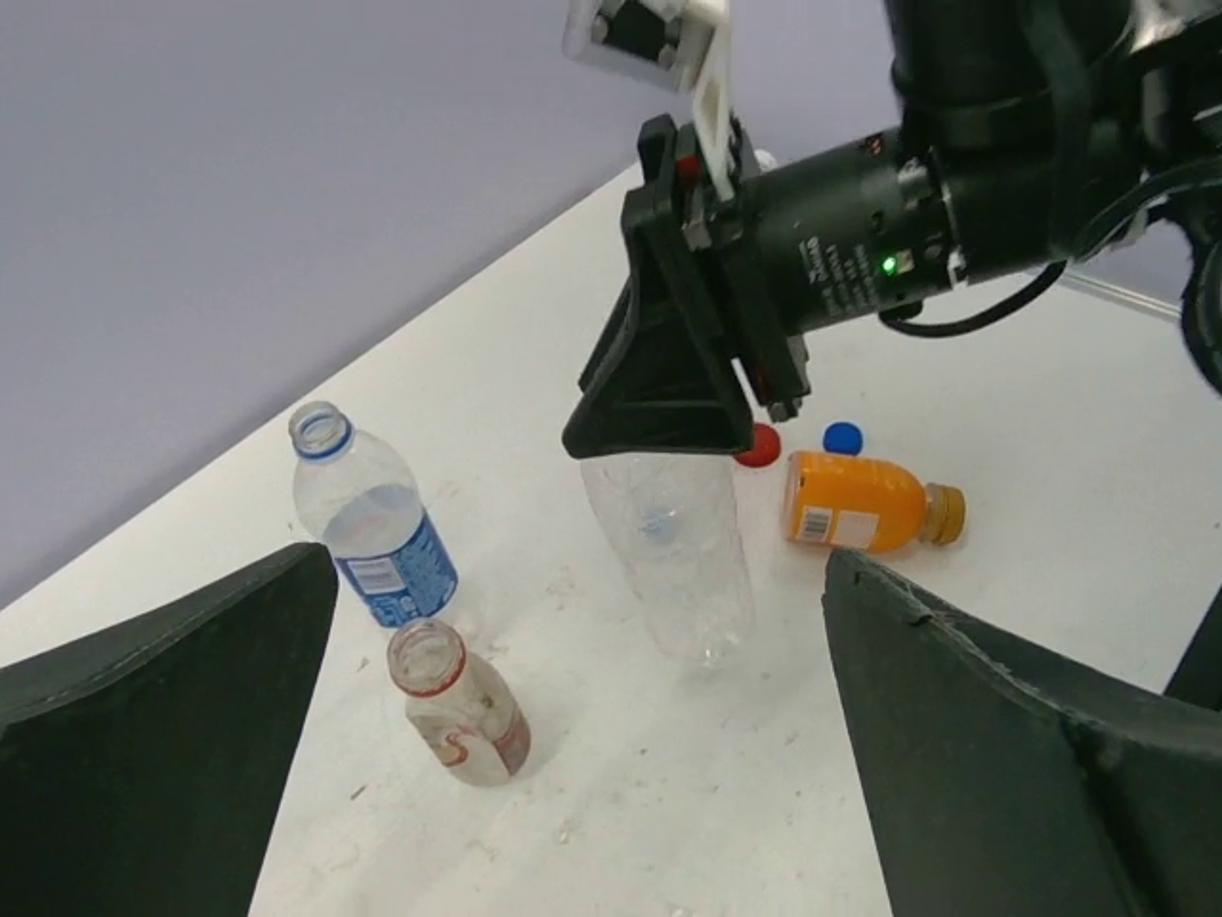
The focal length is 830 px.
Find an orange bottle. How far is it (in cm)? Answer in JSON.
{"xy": [860, 505], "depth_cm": 55.5}
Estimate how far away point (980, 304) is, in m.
0.75
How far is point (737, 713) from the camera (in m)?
0.53
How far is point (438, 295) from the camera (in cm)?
86.6
